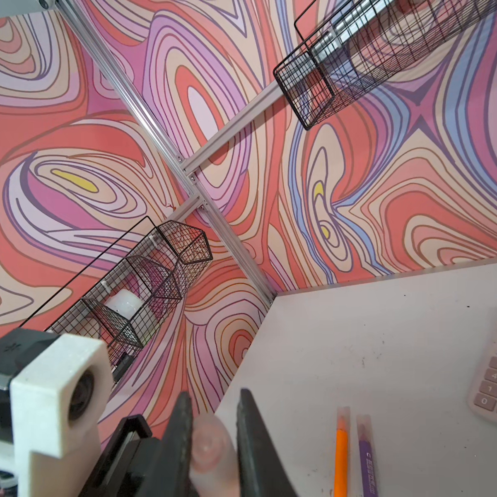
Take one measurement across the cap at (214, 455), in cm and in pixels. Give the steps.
Actual size ≈ 1.1 cm
Endpoints: (191, 455), (236, 455)
Apparent size = 236 - 191 = 45 px
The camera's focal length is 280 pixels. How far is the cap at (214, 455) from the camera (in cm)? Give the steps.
Distance = focal length · actual size / apparent size = 280 · 1.1 / 45 = 6.8 cm
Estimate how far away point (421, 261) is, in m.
0.589
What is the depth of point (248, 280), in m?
0.886
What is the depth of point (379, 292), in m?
0.600
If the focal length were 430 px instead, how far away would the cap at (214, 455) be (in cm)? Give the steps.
Distance = focal length · actual size / apparent size = 430 · 1.1 / 45 = 10.5 cm
